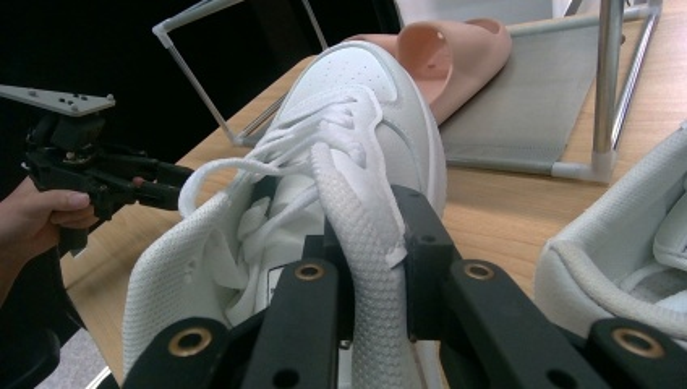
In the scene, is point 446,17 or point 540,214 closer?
point 540,214

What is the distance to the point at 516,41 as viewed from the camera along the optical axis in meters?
0.434

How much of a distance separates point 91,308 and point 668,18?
2.209 ft

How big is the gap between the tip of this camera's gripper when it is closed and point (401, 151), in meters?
0.032

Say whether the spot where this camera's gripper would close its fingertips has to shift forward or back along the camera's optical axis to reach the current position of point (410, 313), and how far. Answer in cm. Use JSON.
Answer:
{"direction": "back", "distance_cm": 3.6}

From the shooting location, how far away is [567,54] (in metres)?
0.372

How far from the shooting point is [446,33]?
1.163 feet

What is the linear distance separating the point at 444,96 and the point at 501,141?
0.074 meters

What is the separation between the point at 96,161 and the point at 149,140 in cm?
103.4

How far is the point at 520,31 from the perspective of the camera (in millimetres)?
446

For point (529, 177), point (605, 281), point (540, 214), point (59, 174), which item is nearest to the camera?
point (605, 281)

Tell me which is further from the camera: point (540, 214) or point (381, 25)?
point (381, 25)

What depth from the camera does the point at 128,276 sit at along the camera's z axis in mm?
404

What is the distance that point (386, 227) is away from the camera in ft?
0.282

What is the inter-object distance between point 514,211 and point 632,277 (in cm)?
9.5

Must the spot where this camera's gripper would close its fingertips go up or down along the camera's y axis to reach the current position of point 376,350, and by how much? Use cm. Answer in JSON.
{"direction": "down", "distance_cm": 2.7}

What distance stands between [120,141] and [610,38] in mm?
1355

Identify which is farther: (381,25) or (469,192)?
(381,25)

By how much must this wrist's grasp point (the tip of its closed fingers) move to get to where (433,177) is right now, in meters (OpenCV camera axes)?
(0.029, -0.013, 0.034)

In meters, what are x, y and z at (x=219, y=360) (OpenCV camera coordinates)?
(-0.018, 0.025, 0.052)

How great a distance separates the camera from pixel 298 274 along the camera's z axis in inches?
2.80

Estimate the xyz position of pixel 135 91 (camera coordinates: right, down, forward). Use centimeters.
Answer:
(-70.9, -35.0, 119.9)

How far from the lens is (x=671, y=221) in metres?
0.155

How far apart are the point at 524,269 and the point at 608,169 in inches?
3.67

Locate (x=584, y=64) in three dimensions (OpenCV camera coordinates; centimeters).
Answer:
(24.2, -12.9, 34.9)

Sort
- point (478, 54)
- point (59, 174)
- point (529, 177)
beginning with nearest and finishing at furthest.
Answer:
point (529, 177)
point (59, 174)
point (478, 54)

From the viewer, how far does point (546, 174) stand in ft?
0.877
